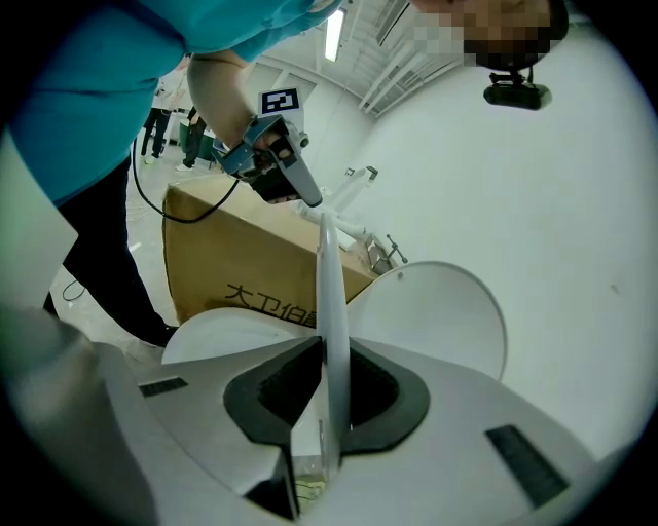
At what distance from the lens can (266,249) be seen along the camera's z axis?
345 millimetres

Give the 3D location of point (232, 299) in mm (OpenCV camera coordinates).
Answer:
(-295, 119, 421)

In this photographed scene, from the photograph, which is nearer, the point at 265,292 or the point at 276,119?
the point at 276,119

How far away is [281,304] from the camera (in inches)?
17.56

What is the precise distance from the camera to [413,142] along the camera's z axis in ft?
3.250

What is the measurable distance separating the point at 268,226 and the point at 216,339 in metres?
0.323

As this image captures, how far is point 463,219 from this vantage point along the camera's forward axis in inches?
18.00

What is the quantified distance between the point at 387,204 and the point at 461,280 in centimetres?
91.7

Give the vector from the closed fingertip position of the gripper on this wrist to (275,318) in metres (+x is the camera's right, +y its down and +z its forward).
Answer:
(-0.163, 0.129, 0.343)

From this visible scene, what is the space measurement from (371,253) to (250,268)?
410 mm

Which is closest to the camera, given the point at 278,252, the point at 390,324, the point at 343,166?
the point at 390,324

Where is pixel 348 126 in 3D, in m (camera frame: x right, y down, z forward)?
(0.406, -2.979, 2.815)

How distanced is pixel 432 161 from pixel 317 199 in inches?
36.93

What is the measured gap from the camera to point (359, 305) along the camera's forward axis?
1.326ft

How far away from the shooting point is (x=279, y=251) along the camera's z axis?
0.349m

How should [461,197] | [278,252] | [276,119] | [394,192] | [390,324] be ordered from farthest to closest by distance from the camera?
1. [394,192]
2. [461,197]
3. [278,252]
4. [390,324]
5. [276,119]

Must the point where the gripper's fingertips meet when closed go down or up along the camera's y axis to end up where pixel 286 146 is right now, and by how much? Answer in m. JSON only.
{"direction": "up", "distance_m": 0.212}

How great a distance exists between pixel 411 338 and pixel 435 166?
90.6cm

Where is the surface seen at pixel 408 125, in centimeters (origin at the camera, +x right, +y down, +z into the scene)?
(81.2, -138.9, 119.5)

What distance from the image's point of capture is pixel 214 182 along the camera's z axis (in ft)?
1.217

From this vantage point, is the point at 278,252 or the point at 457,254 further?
the point at 457,254

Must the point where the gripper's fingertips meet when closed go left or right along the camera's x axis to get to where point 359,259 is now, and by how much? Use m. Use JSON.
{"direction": "right", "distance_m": 0.104}

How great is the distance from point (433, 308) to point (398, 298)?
0.277 feet

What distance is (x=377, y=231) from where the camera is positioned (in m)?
0.978

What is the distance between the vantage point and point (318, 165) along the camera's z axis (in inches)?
125.93

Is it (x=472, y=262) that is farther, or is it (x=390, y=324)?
(x=472, y=262)

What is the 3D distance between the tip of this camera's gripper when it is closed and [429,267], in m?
0.274
